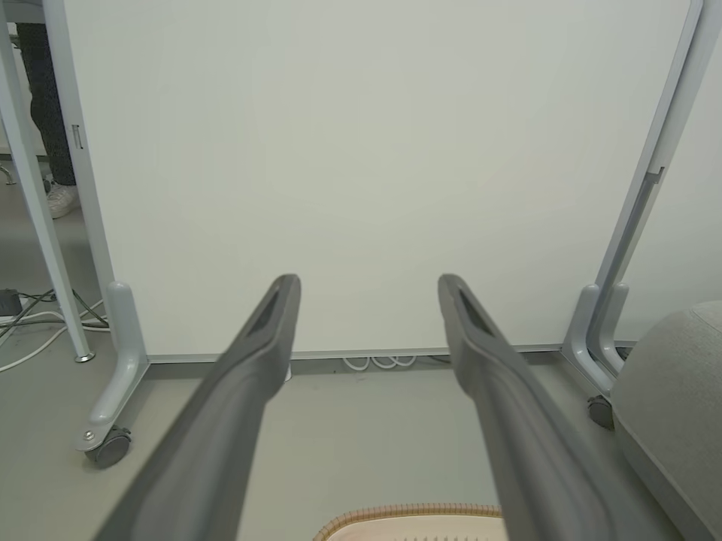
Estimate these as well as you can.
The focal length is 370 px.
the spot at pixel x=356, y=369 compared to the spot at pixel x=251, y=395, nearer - The spot at pixel x=251, y=395.
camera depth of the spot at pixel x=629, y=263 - 78 centimetres.
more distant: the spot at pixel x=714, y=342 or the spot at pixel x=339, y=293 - The spot at pixel x=339, y=293.
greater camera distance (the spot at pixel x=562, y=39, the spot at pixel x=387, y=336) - The spot at pixel x=387, y=336.
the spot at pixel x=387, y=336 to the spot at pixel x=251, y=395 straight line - 72 centimetres.
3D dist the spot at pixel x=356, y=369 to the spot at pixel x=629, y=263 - 65 centimetres.
